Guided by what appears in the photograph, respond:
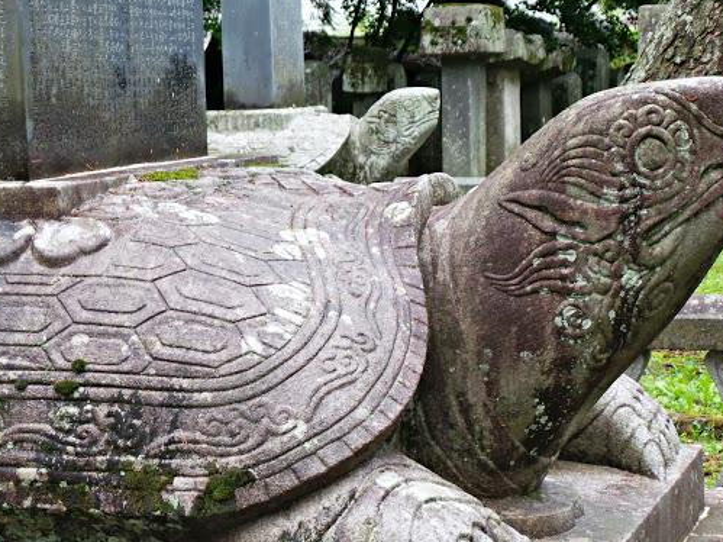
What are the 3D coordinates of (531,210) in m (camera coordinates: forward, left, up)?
(2.73, -0.36, 0.13)

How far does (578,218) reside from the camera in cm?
268

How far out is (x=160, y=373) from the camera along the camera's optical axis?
2.50 m

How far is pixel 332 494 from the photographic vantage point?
2477 millimetres

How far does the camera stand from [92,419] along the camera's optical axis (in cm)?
250

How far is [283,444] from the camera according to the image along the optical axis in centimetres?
243

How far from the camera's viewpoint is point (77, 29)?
3.16 metres

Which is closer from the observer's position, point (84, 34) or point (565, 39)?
point (84, 34)

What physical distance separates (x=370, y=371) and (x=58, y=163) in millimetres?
1005

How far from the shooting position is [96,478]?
2.46m

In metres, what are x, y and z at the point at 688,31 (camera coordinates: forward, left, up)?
(4.67, -1.18, 0.86)

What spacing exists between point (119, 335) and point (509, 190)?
868mm

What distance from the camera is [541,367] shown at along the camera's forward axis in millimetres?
2776

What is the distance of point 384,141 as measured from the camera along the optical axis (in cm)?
854

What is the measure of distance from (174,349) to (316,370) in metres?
0.28

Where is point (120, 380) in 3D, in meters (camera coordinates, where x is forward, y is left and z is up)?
(2.51, 0.46, -0.21)

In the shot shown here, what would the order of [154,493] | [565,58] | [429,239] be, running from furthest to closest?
[565,58] → [429,239] → [154,493]

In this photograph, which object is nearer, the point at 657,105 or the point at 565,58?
the point at 657,105

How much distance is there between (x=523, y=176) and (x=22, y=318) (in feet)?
3.53

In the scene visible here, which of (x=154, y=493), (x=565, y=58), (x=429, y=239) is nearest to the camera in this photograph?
(x=154, y=493)

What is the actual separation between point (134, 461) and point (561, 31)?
13289 mm

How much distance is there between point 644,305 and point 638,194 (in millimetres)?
241

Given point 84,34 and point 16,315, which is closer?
point 16,315
